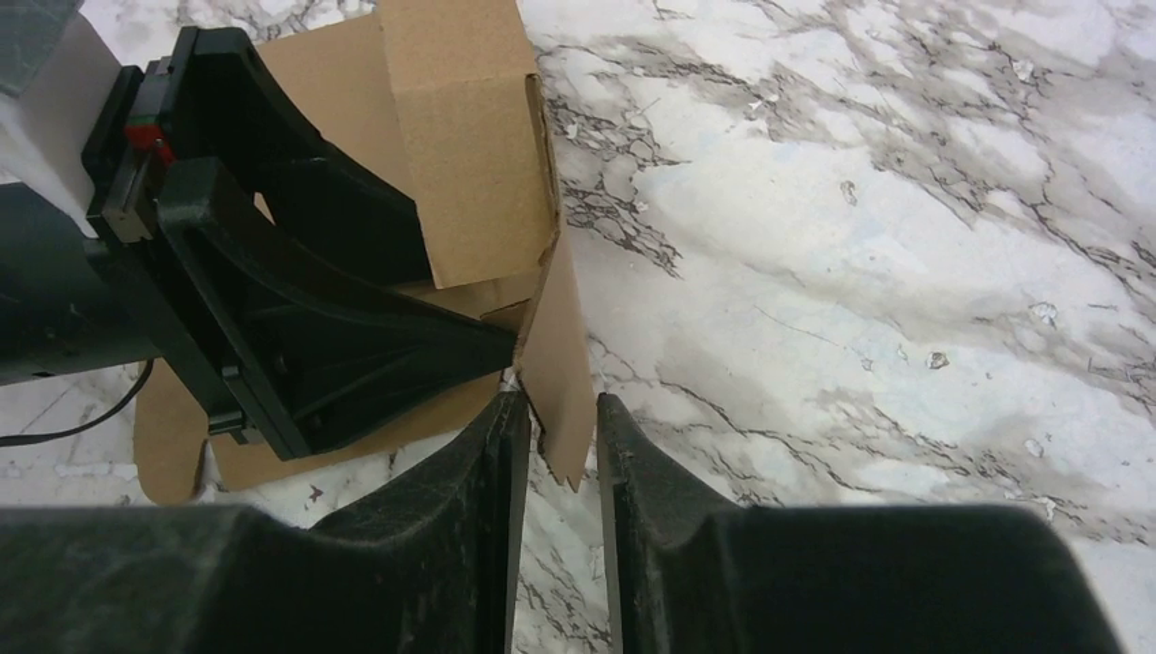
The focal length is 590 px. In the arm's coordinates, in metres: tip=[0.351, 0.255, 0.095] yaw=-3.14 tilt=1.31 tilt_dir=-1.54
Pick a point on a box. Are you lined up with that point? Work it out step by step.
Box: pixel (411, 81)
Going straight down, the gripper lands at: (592, 470)
Error right in the picture: about -0.023 m
Error up in the picture: about 0.052 m
Picture right, in the arm's axes = (cos(yaw), sin(yaw)) = (cos(-3.14), sin(-3.14)) = (-1.000, -0.002)
Picture up, in the arm's axes = (-sin(yaw), cos(yaw)) = (0.002, -1.000)
Move = error right * picture right + error up * picture up = -0.023 * (-1.000, -0.002) + 0.052 * (0.002, -1.000) = (0.023, -0.052) m
New position = tip + move = (0.351, 0.255) + (0.023, -0.052) = (0.374, 0.203) m
Distance to move = sqrt(0.023^2 + (-0.052)^2) = 0.057 m
Lined up (within 0.02 m)? 0.057 >= 0.02, so no
